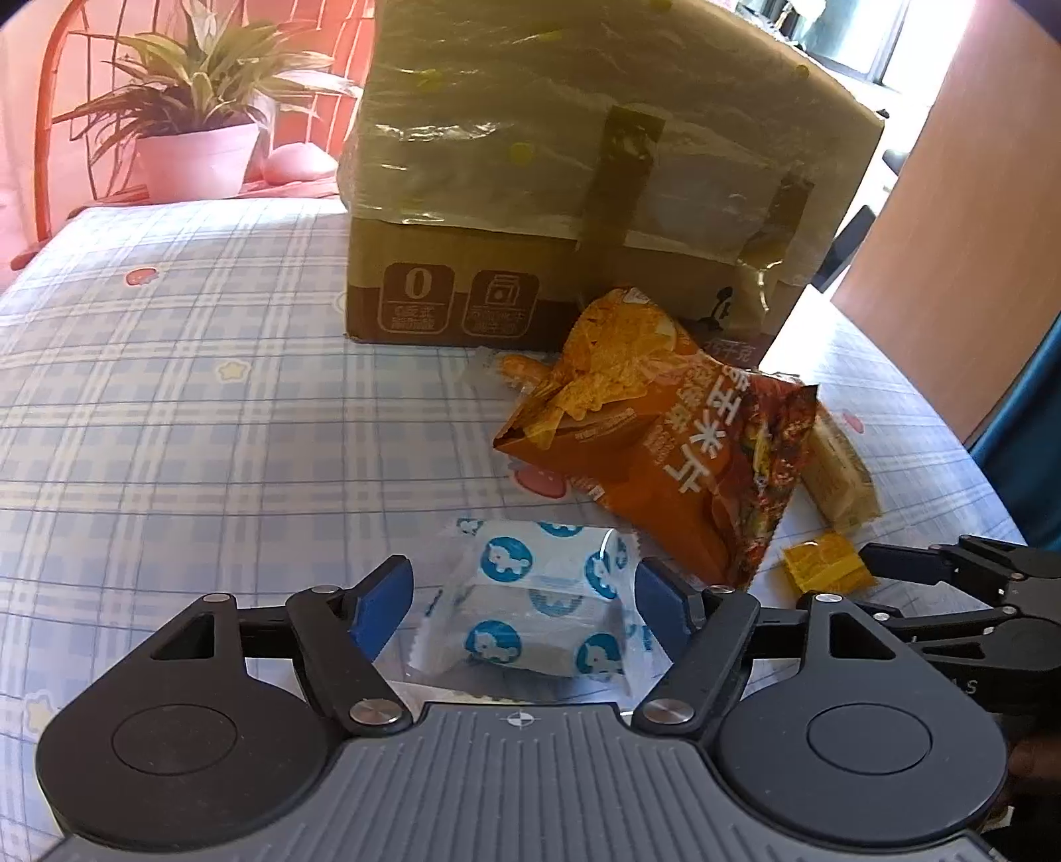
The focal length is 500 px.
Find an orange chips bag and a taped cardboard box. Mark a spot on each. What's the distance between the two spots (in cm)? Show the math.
Orange chips bag: pixel (656, 437), depth ≈ 18.7 cm
Taped cardboard box: pixel (569, 198), depth ≈ 20.9 cm
Offset in the image plane ≈ 11.5 cm
Depth offset = 20.9 - 18.7 = 2.2 cm
Distance = sqrt(offset in the image plane^2 + depth offset^2) = sqrt(11.5^2 + 2.2^2) = 11.7 cm
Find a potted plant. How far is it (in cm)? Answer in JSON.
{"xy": [193, 126], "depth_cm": 34.1}
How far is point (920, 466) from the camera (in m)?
0.33
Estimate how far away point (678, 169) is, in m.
0.20
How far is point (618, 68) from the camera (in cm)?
16.2
